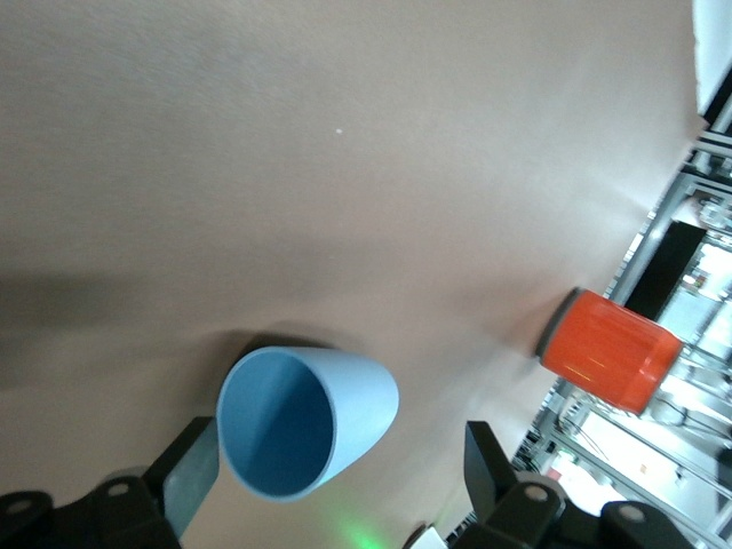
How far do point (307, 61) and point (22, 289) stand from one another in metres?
0.139

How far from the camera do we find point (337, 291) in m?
0.284

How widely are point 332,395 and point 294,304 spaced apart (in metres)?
0.063

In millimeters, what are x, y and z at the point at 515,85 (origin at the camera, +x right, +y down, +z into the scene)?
(109, -145, 328)

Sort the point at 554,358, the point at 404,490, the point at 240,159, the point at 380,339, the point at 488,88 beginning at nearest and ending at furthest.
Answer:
the point at 240,159 → the point at 488,88 → the point at 380,339 → the point at 404,490 → the point at 554,358

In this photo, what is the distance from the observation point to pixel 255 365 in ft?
0.813

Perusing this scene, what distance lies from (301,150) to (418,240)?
0.464 feet

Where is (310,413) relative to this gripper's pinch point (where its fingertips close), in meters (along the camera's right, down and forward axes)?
(-0.030, 0.029, 0.138)

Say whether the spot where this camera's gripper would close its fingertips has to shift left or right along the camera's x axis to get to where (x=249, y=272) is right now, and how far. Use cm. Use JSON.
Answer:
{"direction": "left", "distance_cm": 4.9}

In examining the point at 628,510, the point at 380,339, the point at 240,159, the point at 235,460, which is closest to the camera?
the point at 628,510

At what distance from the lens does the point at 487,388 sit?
2.300ft

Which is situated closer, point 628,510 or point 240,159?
point 628,510

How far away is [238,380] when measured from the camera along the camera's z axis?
0.244 m

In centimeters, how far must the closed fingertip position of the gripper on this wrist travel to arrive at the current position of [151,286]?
10.2

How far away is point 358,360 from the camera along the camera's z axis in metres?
0.287

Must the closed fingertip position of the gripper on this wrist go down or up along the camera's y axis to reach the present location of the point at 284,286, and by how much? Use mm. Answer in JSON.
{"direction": "up", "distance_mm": 58}

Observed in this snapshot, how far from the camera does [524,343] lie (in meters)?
0.741

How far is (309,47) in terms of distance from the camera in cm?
18.7

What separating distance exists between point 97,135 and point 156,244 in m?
0.047

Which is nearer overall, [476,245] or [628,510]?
[628,510]

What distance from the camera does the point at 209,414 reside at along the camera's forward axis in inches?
9.77

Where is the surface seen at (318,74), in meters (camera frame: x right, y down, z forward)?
(-0.023, -0.091, 0.197)

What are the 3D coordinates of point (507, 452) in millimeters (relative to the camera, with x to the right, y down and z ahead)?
(363, 456, 1164)

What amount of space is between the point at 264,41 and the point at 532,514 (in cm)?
18.0

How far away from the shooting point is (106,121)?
0.474 ft

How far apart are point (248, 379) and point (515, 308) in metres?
0.443
